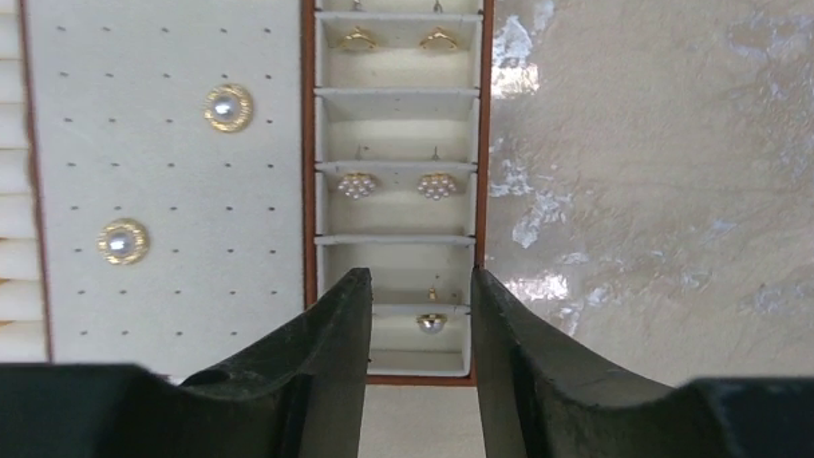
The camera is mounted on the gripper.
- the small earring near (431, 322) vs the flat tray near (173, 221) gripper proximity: The small earring.
